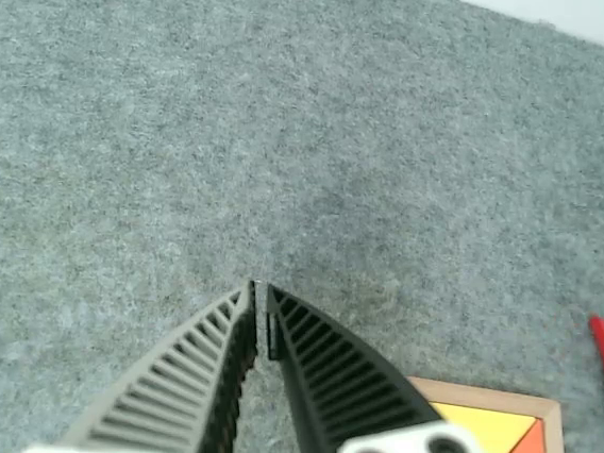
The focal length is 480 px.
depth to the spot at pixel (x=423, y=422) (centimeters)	8.1
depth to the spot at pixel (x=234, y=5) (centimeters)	22.2
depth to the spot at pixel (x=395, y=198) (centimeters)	21.8
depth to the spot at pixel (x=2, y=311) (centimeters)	17.4
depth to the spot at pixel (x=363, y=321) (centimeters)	20.4
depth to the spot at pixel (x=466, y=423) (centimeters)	19.7
